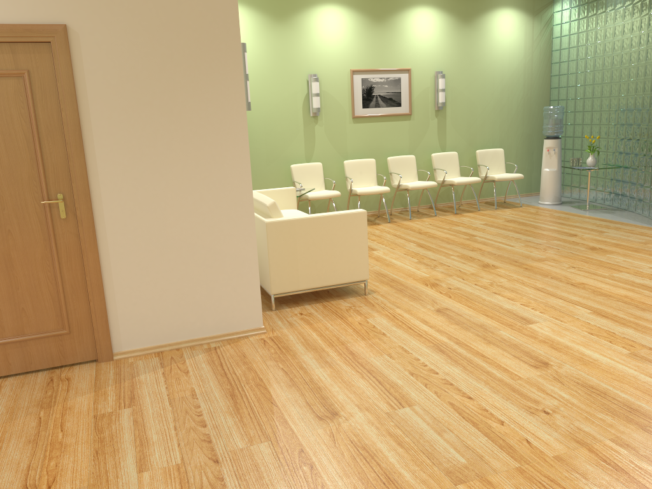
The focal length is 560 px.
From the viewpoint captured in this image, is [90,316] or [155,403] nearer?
[155,403]

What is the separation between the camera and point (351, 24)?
320 inches

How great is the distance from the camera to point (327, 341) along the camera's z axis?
154 inches

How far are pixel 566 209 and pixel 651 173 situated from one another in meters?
1.30

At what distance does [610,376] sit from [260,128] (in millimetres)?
5887

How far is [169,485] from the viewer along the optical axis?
243cm

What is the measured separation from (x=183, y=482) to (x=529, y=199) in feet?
27.2

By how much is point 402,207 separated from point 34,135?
6345mm

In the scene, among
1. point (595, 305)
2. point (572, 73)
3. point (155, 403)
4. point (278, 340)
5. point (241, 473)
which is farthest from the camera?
point (572, 73)

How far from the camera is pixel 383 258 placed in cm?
610

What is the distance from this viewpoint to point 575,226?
7.21 metres

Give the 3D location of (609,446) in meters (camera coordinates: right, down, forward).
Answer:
(1.28, 0.91, 2.55)

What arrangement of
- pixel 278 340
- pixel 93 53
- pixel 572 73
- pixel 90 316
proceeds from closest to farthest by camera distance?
1. pixel 93 53
2. pixel 90 316
3. pixel 278 340
4. pixel 572 73

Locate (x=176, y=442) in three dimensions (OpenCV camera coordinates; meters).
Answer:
(-0.73, 0.97, 2.76)

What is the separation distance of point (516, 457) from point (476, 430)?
10.2 inches

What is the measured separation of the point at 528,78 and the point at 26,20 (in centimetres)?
809

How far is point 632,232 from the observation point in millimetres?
6696

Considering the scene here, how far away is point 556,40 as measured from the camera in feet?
30.5

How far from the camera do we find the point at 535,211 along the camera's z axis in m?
8.40

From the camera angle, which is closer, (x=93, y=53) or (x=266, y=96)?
(x=93, y=53)

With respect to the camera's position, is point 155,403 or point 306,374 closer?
point 155,403

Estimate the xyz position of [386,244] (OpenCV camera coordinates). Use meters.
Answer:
(0.72, 0.00, 6.72)

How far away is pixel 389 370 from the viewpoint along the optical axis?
3.42 m
